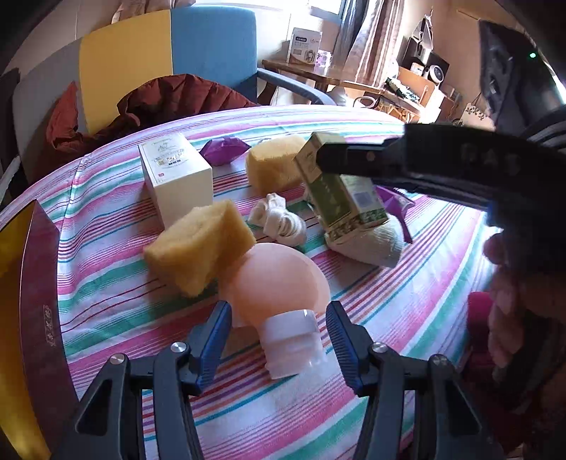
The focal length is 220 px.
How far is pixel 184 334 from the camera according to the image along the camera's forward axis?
128mm

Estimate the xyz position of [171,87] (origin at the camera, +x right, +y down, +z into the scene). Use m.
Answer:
(-0.258, -0.383, 0.372)

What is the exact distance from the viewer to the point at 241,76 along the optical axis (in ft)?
2.333

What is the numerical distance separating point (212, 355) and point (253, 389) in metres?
0.056

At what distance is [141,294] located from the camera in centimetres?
13.8

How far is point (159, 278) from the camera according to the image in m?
0.149

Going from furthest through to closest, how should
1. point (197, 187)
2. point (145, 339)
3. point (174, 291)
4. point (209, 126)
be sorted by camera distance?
point (209, 126) > point (197, 187) > point (174, 291) > point (145, 339)

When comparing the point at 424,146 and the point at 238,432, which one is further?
the point at 238,432

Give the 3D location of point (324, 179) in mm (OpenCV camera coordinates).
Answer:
(28, -42, 127)

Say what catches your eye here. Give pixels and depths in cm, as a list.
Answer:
- pink bulb-shaped bottle (279, 279): 12.6 cm
- white carton (177, 177): 15.0 cm

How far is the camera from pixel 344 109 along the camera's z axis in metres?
0.485

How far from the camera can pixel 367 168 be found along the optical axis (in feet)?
0.311

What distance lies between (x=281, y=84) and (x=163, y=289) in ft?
2.776

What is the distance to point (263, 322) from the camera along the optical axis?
116 mm

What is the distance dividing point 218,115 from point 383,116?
50.5 cm

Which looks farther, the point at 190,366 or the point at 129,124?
the point at 129,124

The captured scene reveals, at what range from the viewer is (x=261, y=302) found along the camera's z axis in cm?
12.0

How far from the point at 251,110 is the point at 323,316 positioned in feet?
1.315
